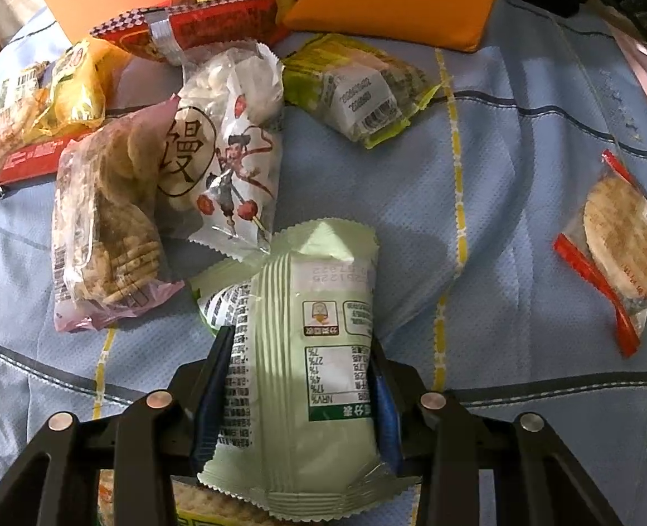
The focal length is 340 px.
Estimate the distance between the camera and point <365, 443>.
Answer:
Around 3.5 inches.
What is the depth value of point <399, 331>?
Answer:
Looks like 5.4 inches.
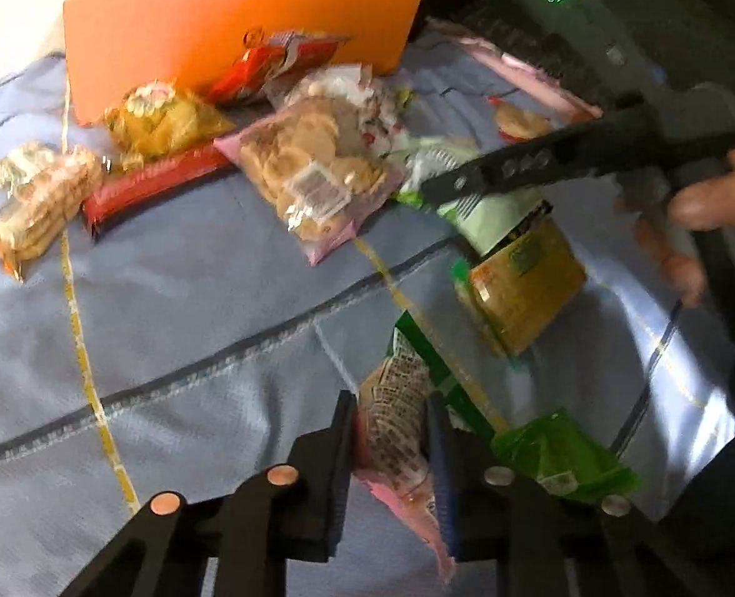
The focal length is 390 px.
Estimate the distance between the camera and point <275, 450>.
Answer:
Around 5.3 inches.
What is the depth value of point <499, 478>?
Answer:
Looks like 2.9 inches.
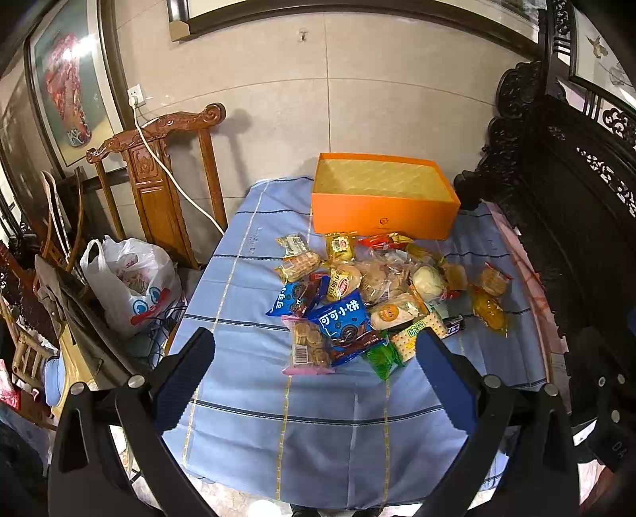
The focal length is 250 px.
Estimate the distance between the camera and point <515, 193>.
Answer:
Around 20.2 inches.
What is the depth value of point <420, 278>?
Answer:
Looks like 15.6 inches.
